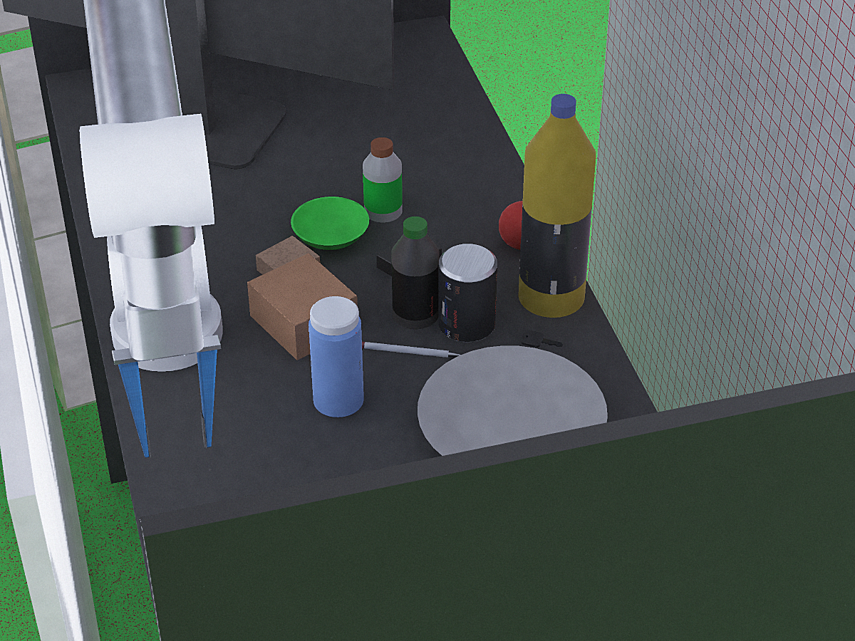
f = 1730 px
Measured from the camera, the farther of the bowl at x=330, y=222 and the spot at x=444, y=439 is the bowl at x=330, y=222.
Measured from the camera, the farther of the spot at x=154, y=132 and the monitor at x=260, y=38 is the monitor at x=260, y=38.
Measured from the camera, the farther of the spot at x=97, y=378 and the spot at x=457, y=331 is the spot at x=97, y=378.
Measured from the camera, the farther of the spot at x=653, y=153 and the spot at x=531, y=341 is the spot at x=653, y=153.
Straight-line distance, the monitor at x=260, y=38 to the spot at x=204, y=50: nine centimetres.
The distance from the bottle at x=415, y=276 to the bowl at x=330, y=222 is twenty-six centimetres.
